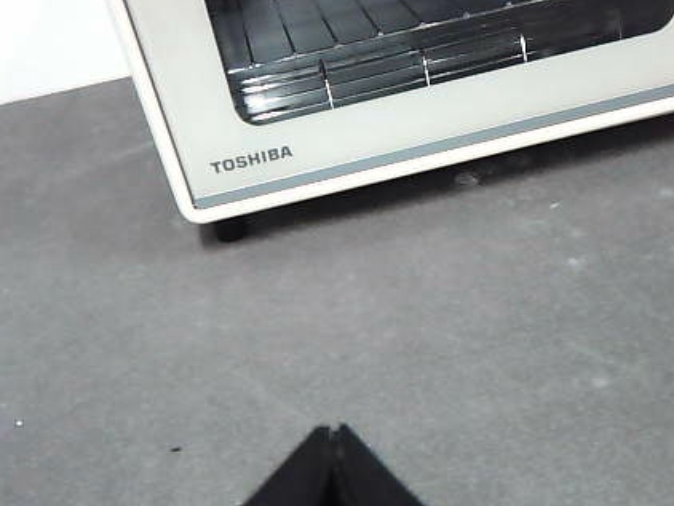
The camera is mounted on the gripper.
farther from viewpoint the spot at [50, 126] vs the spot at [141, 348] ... spot at [50, 126]
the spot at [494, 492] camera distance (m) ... 0.236
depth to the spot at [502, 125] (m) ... 0.379
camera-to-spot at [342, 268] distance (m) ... 0.365
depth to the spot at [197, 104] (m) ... 0.349
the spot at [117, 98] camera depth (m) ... 0.647
